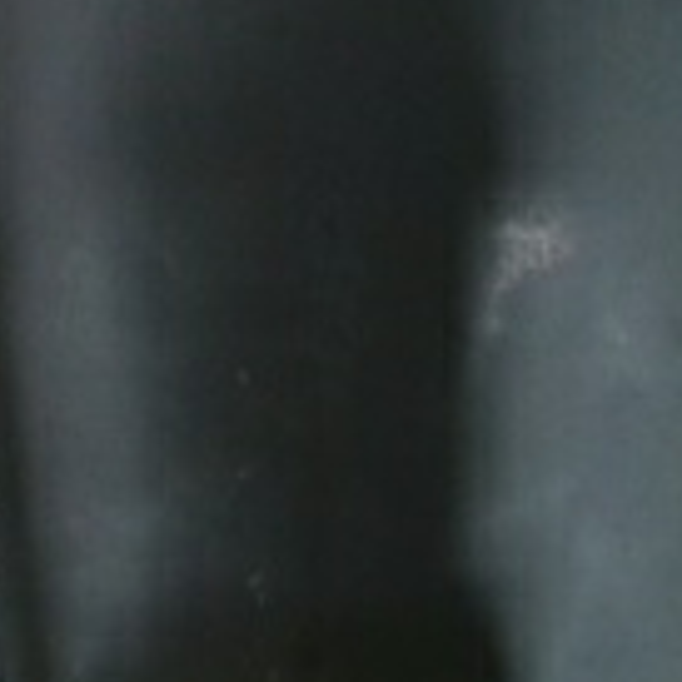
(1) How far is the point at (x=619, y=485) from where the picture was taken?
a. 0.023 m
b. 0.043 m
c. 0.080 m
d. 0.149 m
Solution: d
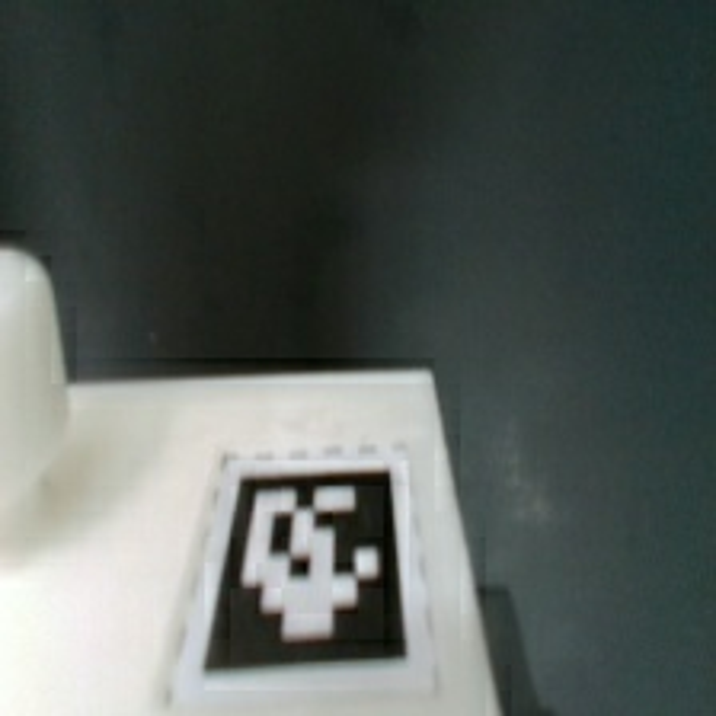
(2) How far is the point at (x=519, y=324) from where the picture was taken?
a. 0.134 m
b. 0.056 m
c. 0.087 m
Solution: a
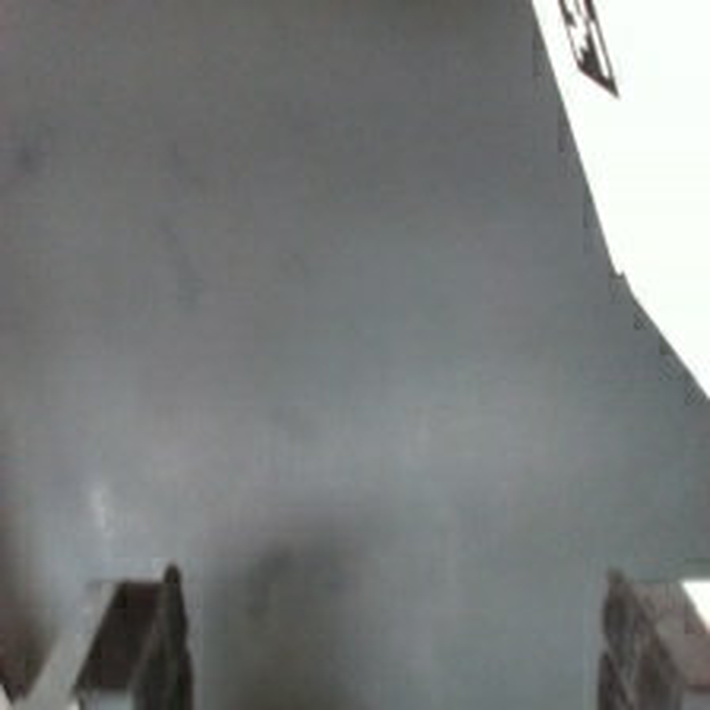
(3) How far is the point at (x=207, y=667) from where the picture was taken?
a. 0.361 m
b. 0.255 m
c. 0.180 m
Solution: c
